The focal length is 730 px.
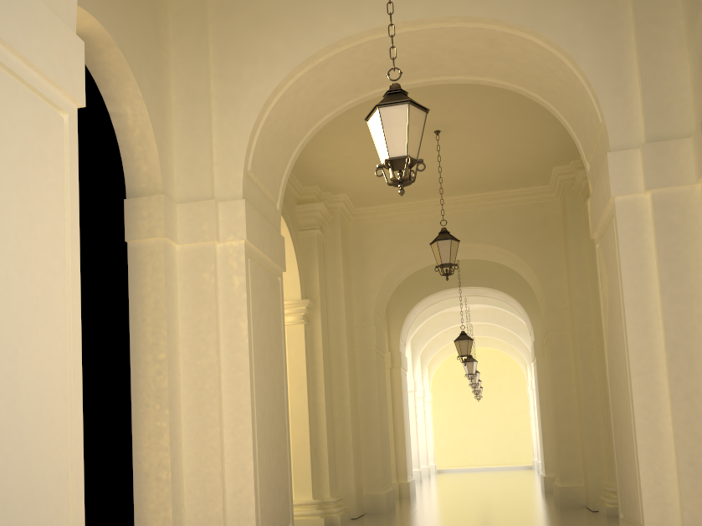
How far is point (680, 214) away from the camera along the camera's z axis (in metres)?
6.76

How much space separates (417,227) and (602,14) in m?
8.91

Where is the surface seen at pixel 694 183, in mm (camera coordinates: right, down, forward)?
(3048, -685, 6771)

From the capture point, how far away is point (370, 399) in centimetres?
1547

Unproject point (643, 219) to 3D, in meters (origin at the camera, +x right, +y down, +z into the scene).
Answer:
(2.67, -0.38, 6.92)

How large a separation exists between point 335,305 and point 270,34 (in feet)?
25.3

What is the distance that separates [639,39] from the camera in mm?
7217

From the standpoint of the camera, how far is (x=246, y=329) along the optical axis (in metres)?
7.39

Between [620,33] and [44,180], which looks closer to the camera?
[44,180]

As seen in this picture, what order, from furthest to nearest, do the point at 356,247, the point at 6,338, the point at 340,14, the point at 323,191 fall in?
the point at 356,247, the point at 323,191, the point at 340,14, the point at 6,338

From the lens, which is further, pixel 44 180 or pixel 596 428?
pixel 596 428

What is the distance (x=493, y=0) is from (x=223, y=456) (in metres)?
5.22

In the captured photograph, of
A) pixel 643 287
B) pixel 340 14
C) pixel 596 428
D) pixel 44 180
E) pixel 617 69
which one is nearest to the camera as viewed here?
pixel 44 180

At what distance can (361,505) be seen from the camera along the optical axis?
1468 cm

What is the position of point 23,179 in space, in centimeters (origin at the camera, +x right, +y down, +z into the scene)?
(-175, -44, 399)

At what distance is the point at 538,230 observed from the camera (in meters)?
15.7

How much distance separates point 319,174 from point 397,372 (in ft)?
24.9

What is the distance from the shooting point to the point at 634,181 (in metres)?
6.98

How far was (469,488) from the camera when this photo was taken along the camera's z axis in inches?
855

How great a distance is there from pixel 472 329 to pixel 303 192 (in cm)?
1941

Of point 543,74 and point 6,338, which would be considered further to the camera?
point 543,74

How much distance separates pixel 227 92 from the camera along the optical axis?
26.4 ft

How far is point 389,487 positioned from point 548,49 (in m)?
10.9
